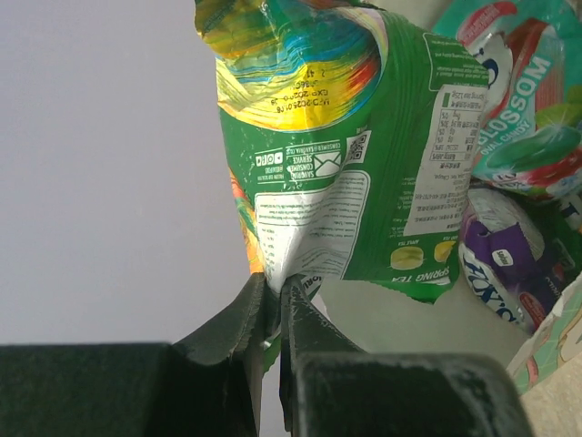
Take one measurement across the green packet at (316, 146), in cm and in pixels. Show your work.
Physical size ≈ 9.7 cm
Endpoints: (224, 142), (475, 155)
Size in the image = sqrt((475 - 224)^2 + (155 - 142)^2) = 251 px
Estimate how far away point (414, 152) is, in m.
0.128
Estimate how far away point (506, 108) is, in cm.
19.0
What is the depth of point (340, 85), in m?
0.109
